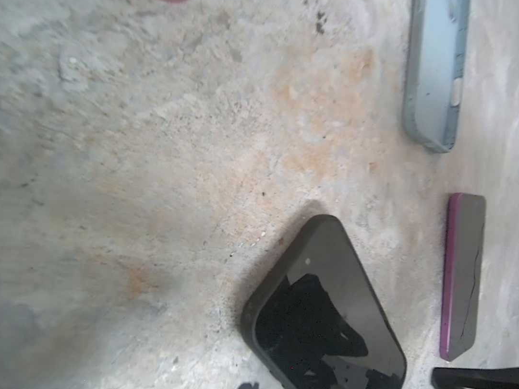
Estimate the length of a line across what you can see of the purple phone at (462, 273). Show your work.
True size ≈ 14.5 cm
Opposite edges: (457, 356), (467, 194)
Apparent size = √((467 − 457)² + (356 − 194)²) = 162 px
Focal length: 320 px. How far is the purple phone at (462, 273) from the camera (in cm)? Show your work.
Depth = focal length × true size / apparent size = 320 × 14.5 / 162 = 28.6 cm
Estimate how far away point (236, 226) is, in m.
0.14
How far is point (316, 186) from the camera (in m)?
0.17
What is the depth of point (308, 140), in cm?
16.9
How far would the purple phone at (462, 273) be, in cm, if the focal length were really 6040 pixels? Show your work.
Depth = focal length × true size / apparent size = 6040 × 14.5 / 162 = 540.6 cm
